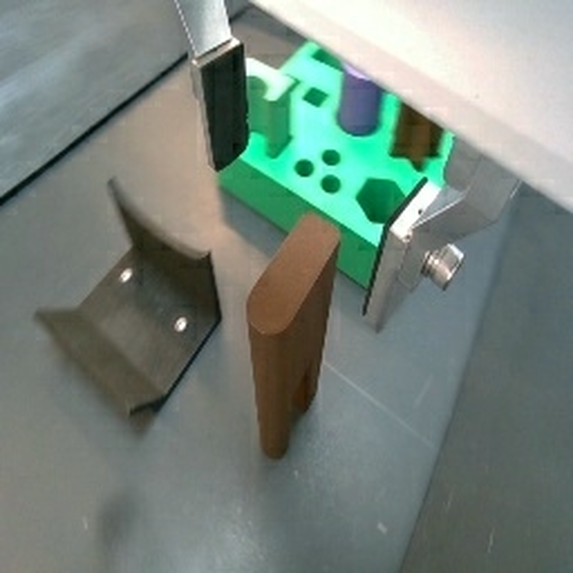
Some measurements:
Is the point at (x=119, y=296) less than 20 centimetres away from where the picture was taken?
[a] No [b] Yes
[a] No
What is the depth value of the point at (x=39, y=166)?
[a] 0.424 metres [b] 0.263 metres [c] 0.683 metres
[a] 0.424 metres
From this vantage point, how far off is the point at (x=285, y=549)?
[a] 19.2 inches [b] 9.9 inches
[b] 9.9 inches
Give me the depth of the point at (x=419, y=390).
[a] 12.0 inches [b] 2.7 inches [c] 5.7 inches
[a] 12.0 inches
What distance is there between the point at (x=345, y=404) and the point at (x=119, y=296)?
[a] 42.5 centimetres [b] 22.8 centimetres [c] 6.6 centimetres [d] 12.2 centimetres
[b] 22.8 centimetres
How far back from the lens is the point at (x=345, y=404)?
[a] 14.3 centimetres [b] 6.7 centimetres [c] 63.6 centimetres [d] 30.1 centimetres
[d] 30.1 centimetres
